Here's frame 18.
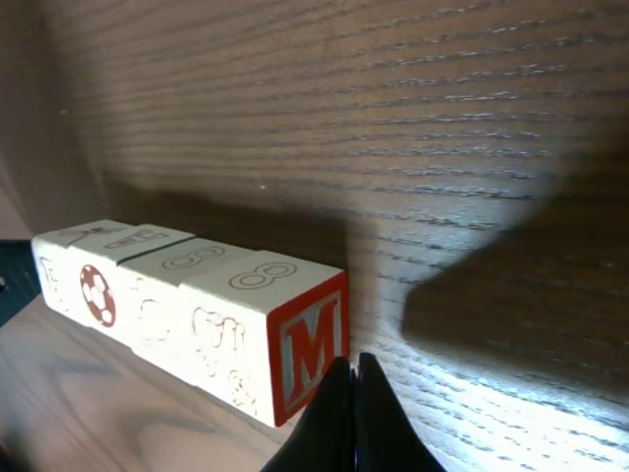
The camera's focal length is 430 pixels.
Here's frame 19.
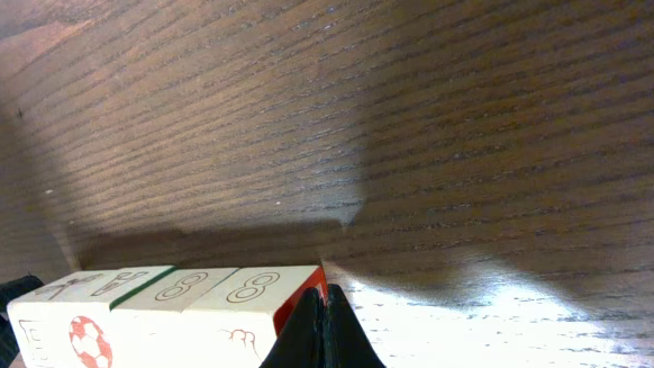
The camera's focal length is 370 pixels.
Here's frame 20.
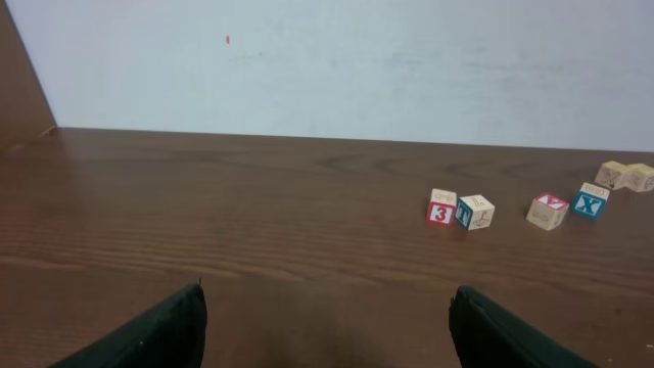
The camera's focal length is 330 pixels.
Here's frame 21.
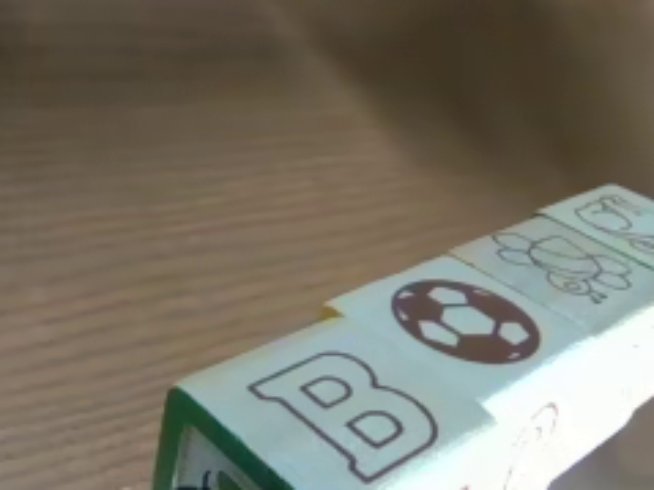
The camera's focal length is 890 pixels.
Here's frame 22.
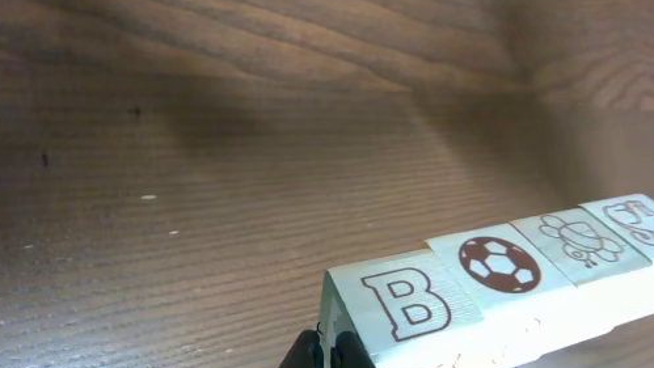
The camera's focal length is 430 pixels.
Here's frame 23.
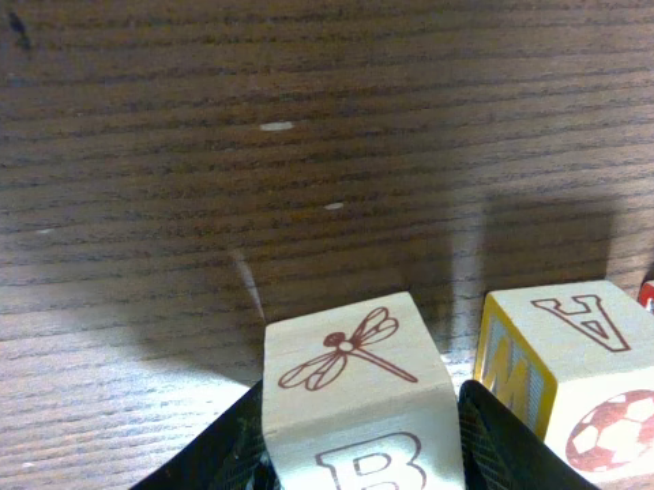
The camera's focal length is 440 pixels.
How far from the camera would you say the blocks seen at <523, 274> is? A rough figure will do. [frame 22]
~4 inches
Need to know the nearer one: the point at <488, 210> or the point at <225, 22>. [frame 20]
the point at <488, 210>
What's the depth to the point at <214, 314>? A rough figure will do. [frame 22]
~7 inches
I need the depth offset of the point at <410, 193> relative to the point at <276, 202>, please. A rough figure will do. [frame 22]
~2 inches
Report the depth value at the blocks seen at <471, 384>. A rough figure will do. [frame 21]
~4 inches
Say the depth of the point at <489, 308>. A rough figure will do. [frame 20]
~3 inches
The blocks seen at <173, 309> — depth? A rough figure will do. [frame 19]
~4 inches
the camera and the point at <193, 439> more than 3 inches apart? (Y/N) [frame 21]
Y
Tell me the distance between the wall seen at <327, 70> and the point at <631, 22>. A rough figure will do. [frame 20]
~18 inches
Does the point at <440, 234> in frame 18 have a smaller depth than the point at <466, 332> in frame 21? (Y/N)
Y
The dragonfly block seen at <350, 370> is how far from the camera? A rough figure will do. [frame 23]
~3 inches
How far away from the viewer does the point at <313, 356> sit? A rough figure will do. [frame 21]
~4 inches
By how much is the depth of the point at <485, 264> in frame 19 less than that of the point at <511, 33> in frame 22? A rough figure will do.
10 inches
